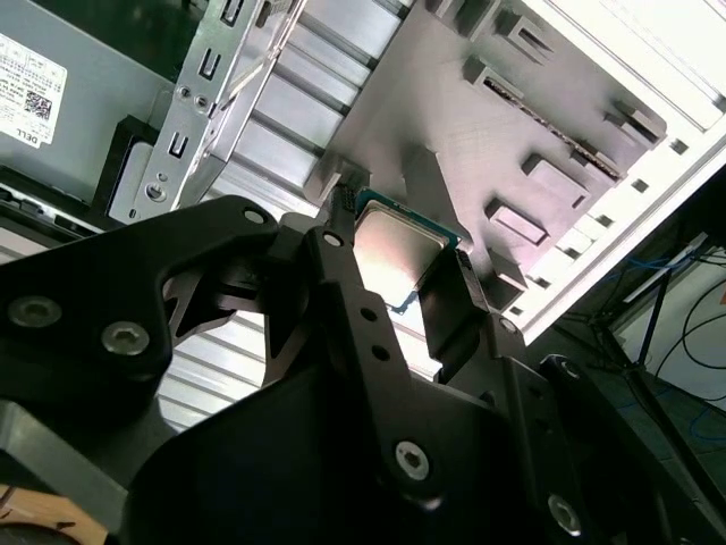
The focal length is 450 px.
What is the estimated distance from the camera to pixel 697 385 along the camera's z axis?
5.150 ft

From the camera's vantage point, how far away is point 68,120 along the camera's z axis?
19.8 cm

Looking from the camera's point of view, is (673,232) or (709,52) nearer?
(709,52)

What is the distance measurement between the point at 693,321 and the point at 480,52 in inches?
57.72

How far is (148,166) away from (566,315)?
143.5 cm

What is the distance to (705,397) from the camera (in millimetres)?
1610

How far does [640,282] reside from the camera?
125.1 centimetres

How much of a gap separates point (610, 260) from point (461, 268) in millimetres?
348

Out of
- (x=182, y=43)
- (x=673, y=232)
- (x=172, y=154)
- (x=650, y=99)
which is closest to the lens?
(x=172, y=154)

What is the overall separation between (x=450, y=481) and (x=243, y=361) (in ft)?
1.515

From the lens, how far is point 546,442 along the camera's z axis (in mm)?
82

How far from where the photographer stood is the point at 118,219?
8.30 inches

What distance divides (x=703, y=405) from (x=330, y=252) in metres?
2.223

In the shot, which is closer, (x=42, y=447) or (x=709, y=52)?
(x=42, y=447)

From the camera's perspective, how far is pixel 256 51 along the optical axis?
0.212 m

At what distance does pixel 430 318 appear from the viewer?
0.148m

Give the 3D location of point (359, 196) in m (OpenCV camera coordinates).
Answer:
(-0.001, -0.025, 0.151)

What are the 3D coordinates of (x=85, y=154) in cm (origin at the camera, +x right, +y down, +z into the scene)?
(-12.8, -5.3, 20.6)

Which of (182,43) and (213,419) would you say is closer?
(213,419)

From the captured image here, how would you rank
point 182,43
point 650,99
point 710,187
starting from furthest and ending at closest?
point 710,187, point 650,99, point 182,43

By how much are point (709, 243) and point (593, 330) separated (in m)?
0.424

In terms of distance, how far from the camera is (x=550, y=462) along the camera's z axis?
0.078 m

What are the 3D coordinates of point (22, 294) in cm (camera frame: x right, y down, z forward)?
(-5.1, 0.4, 6.6)
